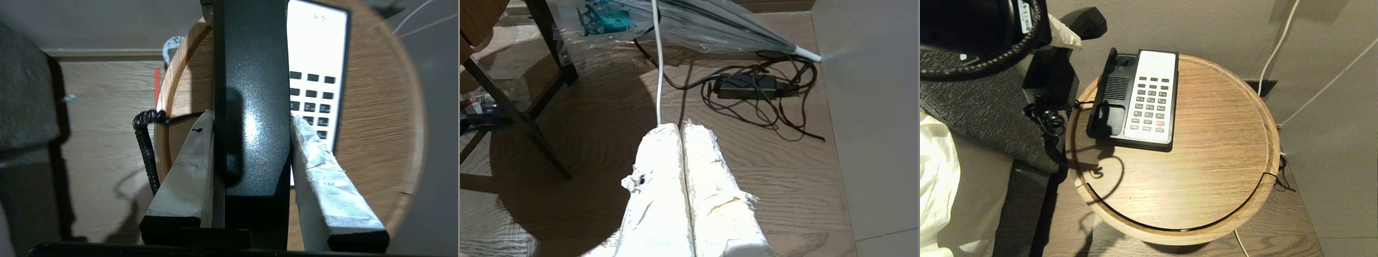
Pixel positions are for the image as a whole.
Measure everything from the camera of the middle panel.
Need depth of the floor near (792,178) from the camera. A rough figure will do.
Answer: roughly 68 cm
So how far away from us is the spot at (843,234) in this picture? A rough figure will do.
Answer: roughly 64 cm
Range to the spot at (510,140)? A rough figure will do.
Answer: roughly 69 cm
